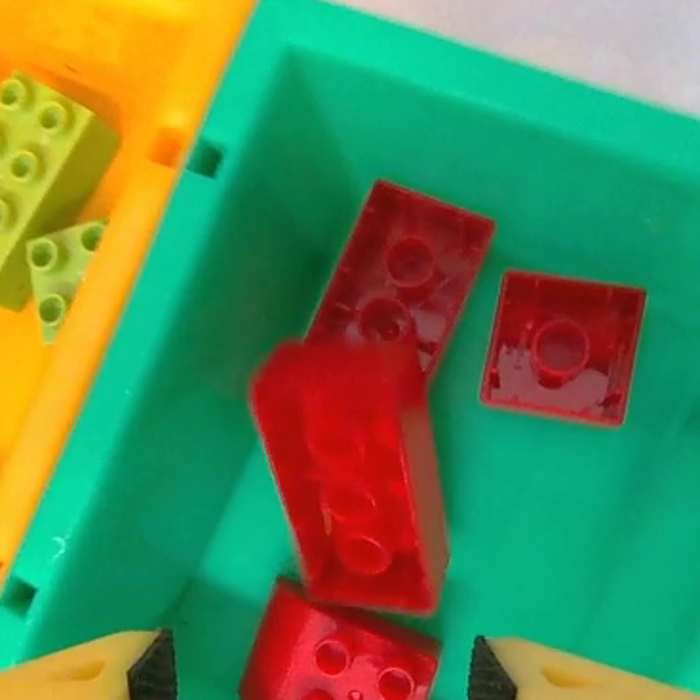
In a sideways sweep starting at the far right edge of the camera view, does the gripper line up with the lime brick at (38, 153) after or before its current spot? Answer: After
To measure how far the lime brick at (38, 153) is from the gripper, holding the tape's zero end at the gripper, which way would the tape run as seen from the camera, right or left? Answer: Left
